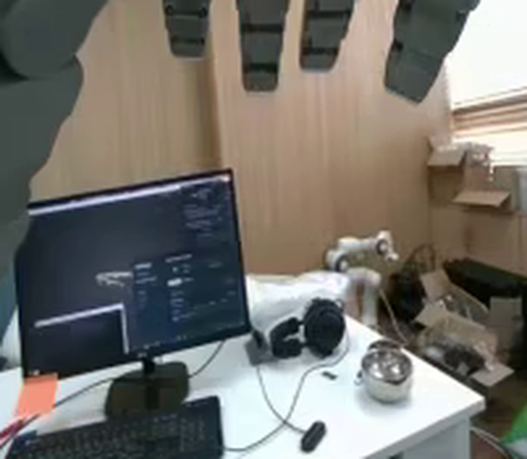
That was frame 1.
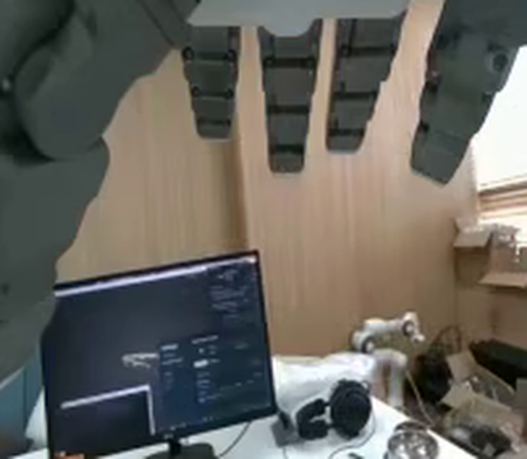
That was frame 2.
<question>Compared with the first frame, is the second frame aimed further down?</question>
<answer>no</answer>
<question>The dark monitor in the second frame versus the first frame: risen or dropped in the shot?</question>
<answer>dropped</answer>
